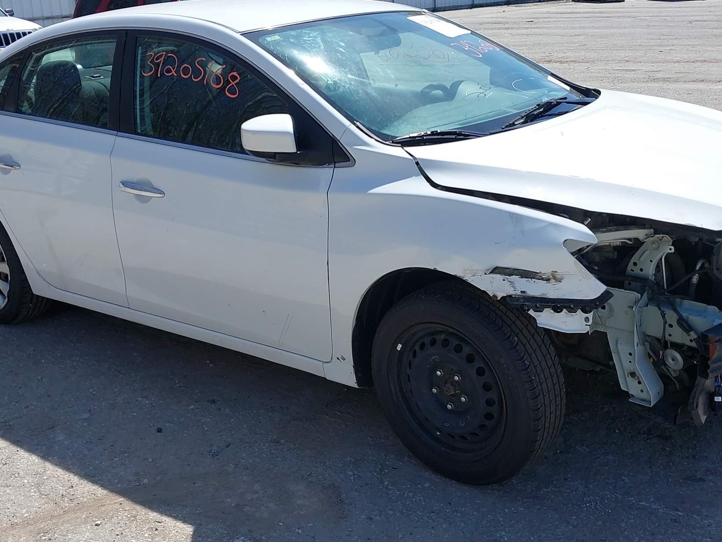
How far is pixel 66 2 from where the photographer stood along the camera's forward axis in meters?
25.1

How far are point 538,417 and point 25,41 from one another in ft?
11.3

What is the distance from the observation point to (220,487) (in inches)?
143

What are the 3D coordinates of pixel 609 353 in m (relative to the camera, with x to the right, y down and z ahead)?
(0.94, 0.31, 3.48)

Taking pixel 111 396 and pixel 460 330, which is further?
pixel 111 396

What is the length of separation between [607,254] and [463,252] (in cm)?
62

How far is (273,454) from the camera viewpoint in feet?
12.6

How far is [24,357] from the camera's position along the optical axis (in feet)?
16.1

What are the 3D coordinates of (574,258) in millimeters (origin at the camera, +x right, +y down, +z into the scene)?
(701, -41, 3015)

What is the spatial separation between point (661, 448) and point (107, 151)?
2.79 meters

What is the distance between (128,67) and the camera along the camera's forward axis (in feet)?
14.2

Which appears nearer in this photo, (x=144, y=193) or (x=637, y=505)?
(x=637, y=505)

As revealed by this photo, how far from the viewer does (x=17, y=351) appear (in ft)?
16.4

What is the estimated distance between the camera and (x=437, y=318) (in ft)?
11.0

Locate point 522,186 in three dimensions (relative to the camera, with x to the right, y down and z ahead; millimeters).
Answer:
(568, -298, 3215)

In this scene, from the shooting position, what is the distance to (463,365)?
3.36 m

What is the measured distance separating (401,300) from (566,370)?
1188 mm

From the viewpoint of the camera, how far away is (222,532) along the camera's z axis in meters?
3.36

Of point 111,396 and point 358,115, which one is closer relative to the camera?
point 358,115

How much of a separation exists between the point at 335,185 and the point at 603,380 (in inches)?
60.2

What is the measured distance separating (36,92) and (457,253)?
2.74 meters
